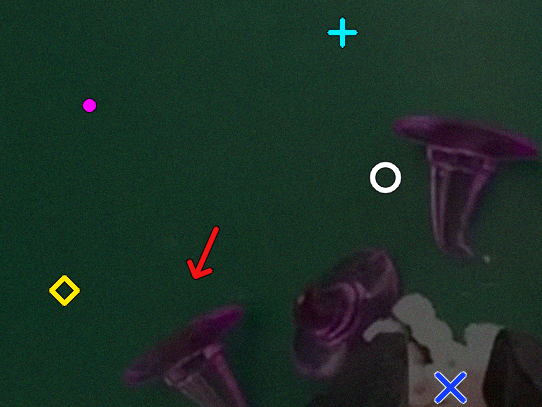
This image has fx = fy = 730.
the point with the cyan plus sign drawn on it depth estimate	12.5 centimeters.
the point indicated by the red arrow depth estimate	12.6 centimeters.
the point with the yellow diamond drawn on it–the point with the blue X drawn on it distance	7.1 centimeters.
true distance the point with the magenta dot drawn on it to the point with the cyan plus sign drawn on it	4.9 centimeters.
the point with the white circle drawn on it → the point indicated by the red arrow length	3.6 centimeters.
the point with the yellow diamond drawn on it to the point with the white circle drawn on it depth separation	2.1 centimeters.
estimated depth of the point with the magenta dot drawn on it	14.3 centimeters.
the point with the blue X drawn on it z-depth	10.5 centimeters.
